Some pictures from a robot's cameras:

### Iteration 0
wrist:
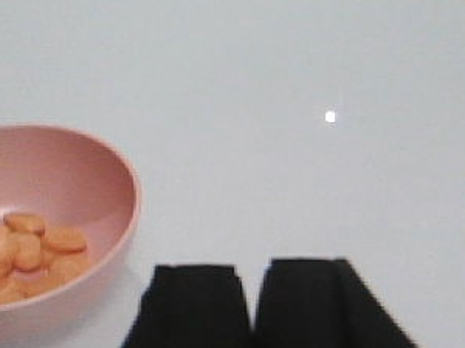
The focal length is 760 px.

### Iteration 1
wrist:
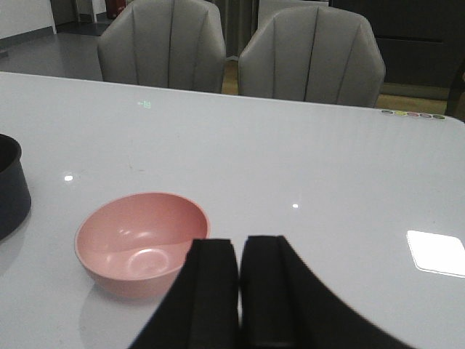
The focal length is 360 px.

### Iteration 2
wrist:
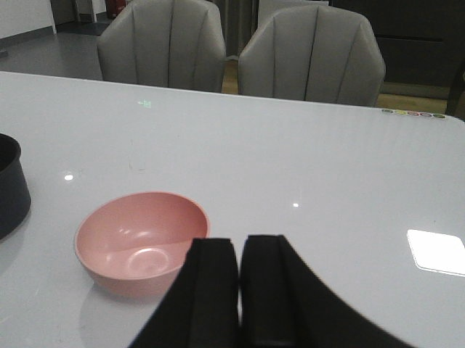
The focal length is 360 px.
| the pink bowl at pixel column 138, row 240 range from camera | 41.8 centimeters |
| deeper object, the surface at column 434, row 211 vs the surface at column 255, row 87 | the surface at column 255, row 87 |
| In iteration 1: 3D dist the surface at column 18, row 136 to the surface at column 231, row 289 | 70.9 centimeters |
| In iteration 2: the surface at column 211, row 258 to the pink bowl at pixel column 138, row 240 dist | 34.4 centimeters |
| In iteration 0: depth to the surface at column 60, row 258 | 41.1 centimeters |
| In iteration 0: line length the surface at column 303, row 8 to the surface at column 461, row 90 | 16.5 centimeters |
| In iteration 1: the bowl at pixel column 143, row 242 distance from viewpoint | 42.0 centimeters |
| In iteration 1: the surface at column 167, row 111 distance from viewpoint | 79.5 centimeters |
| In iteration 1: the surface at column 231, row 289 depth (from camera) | 8.7 centimeters |
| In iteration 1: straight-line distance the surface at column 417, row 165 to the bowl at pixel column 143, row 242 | 48.0 centimeters |
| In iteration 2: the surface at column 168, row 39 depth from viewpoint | 136.7 centimeters |
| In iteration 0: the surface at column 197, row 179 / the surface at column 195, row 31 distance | 18.9 centimeters |
